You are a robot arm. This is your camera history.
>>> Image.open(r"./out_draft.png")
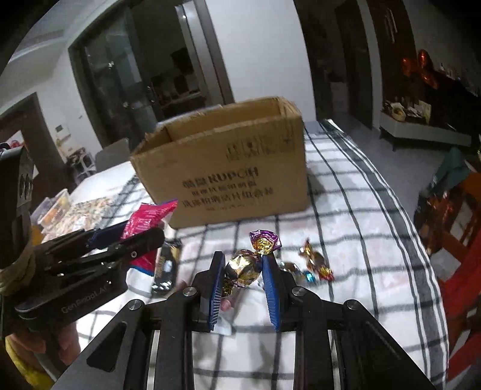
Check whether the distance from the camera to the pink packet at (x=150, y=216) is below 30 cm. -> yes
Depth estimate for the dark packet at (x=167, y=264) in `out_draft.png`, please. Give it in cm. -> 25 cm
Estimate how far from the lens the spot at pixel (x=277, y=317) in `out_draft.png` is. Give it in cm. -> 7 cm
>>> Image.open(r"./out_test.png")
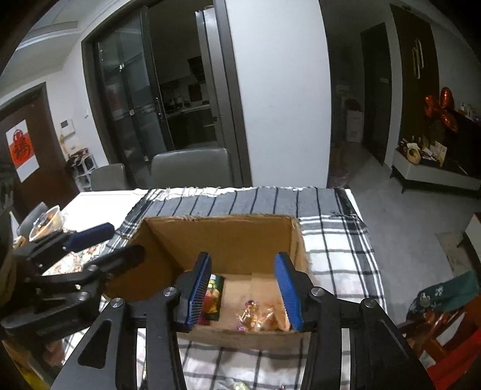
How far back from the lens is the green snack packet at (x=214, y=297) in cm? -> 29 cm
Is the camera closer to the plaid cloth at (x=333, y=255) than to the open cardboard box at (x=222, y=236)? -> no
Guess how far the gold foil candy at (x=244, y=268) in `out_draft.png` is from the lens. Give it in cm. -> 11 cm
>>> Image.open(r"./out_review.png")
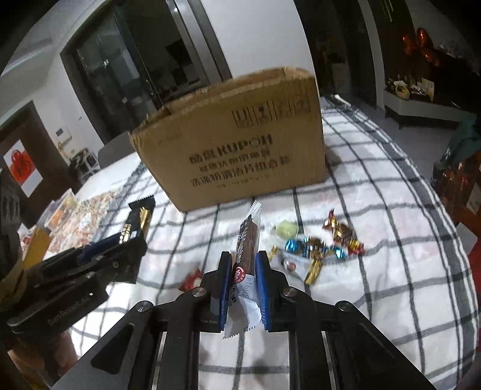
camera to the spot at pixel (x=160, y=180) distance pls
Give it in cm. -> 24 cm
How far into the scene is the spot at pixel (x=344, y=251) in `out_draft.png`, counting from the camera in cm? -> 21 cm
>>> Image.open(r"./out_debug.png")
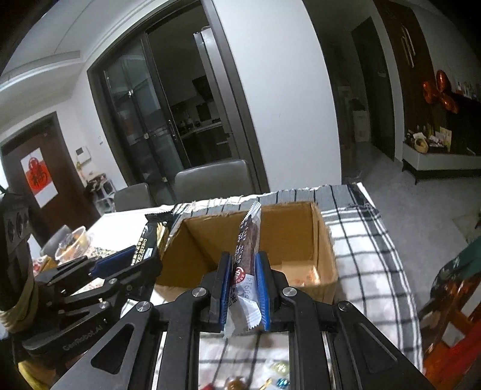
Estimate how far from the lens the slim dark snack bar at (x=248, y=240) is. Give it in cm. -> 13 cm
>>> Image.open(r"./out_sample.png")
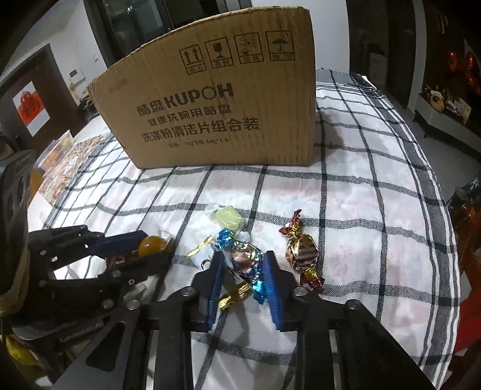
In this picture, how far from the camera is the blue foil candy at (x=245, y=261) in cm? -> 12 cm
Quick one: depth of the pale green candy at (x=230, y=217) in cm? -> 15 cm
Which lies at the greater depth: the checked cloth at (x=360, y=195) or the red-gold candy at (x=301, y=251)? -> the checked cloth
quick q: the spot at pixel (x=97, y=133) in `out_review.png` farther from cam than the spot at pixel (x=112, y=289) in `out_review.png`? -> yes
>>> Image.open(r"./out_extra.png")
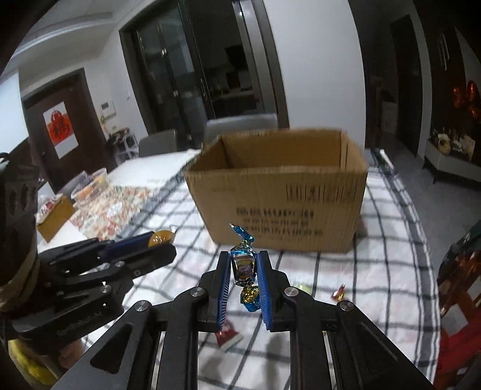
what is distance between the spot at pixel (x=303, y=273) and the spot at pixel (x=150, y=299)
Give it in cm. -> 26 cm
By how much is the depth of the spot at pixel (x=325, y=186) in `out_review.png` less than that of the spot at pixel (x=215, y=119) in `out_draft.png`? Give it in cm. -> 7 cm
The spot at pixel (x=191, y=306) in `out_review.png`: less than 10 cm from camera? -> yes
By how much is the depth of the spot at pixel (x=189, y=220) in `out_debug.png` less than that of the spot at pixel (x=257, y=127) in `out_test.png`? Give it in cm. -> 87 cm
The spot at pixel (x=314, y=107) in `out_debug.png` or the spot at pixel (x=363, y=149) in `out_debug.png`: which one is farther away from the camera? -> the spot at pixel (x=363, y=149) in `out_debug.png`
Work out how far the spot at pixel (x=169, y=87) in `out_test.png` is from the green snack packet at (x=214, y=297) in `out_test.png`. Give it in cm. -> 404 cm
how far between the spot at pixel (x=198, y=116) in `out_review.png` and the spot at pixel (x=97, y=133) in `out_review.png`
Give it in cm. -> 215 cm
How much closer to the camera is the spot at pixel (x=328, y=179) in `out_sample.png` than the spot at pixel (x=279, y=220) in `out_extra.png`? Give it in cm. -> 8 cm
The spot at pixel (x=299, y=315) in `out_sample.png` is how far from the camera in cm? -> 7 cm
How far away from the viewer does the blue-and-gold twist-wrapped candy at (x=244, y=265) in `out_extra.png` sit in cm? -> 12 cm
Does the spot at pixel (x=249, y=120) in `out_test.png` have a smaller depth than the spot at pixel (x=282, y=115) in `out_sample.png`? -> no
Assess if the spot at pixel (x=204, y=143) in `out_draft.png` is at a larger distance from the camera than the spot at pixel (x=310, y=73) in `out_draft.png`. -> no
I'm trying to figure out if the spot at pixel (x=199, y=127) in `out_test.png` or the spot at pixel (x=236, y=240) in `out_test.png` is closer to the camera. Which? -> the spot at pixel (x=236, y=240) in `out_test.png`
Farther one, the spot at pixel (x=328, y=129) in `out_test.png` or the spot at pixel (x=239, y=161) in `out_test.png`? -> the spot at pixel (x=239, y=161) in `out_test.png`
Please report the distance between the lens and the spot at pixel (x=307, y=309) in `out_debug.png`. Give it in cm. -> 7 cm
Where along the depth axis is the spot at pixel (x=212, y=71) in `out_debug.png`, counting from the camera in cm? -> 125 cm
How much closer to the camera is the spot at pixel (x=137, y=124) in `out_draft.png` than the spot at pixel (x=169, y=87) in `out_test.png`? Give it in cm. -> 150 cm
